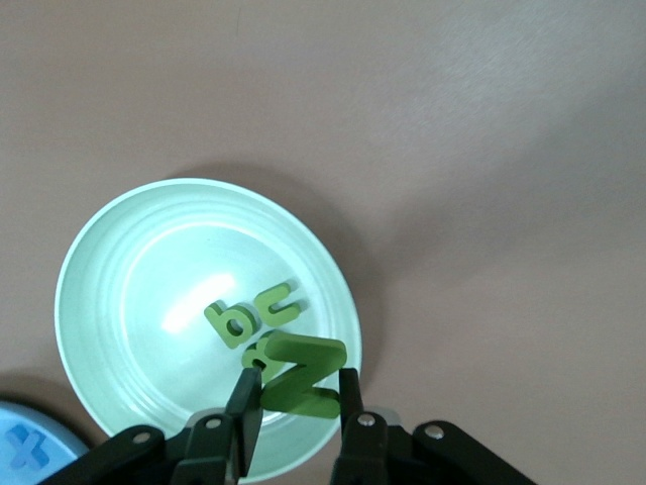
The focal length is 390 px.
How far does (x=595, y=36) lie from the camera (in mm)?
204

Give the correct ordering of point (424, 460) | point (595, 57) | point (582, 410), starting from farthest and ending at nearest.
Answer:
1. point (582, 410)
2. point (595, 57)
3. point (424, 460)

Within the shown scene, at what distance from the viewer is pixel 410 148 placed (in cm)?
22.7

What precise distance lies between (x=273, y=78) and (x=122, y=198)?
113mm

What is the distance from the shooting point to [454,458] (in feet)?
0.316

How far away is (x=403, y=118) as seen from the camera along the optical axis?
224 mm

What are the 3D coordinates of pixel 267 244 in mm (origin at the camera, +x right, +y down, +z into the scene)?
(-35, 0, 242)

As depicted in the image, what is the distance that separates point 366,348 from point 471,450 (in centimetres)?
15.4

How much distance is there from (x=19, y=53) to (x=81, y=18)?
0.163 feet

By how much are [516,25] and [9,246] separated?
0.358 meters

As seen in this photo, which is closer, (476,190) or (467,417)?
(476,190)

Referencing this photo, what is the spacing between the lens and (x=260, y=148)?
0.785ft

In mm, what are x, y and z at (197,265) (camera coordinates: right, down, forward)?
(-83, 14, 254)

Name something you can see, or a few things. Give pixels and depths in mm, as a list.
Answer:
- plate (131, 293): 264 mm

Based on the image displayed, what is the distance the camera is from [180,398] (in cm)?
27.3

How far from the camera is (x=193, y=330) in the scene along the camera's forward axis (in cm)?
26.4

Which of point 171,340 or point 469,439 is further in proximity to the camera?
point 171,340

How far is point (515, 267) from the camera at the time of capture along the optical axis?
0.754 ft
